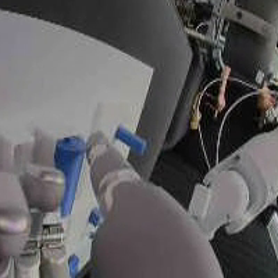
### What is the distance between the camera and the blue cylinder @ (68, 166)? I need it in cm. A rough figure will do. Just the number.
14

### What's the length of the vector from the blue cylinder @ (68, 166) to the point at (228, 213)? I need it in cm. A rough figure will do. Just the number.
30

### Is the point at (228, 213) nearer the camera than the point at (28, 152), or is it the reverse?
point at (28, 152)

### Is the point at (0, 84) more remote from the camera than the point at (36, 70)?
nope

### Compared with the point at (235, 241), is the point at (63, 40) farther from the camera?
nope

